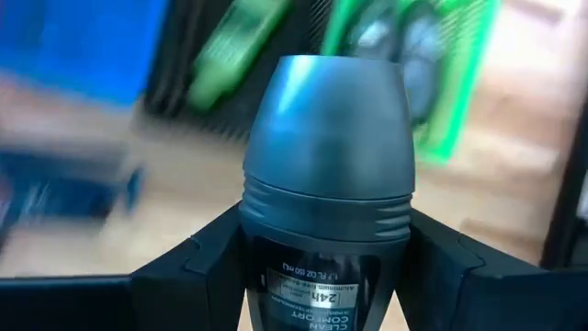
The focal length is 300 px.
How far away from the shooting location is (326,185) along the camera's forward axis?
7.0cm

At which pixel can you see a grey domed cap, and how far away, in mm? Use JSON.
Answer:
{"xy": [326, 184], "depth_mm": 70}

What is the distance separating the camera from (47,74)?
235 millimetres

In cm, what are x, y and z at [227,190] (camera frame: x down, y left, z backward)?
(2.2, 5.6, -26.1)

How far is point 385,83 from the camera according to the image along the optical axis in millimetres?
74

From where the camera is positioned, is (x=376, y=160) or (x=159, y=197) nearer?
(x=376, y=160)

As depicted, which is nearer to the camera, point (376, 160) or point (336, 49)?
point (376, 160)

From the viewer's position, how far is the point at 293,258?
7.3 cm

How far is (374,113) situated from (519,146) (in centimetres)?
30.0

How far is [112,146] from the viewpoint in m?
0.25

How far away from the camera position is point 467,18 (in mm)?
232

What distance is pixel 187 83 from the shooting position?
0.23 meters

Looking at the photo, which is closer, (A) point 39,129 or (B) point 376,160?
(B) point 376,160

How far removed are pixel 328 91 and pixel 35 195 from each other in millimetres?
264

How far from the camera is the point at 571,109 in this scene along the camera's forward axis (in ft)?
0.97

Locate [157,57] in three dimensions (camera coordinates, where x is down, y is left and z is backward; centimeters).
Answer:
(-8.4, 10.4, -23.1)

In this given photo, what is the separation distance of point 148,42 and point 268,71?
101 mm

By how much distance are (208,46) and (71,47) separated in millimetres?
113
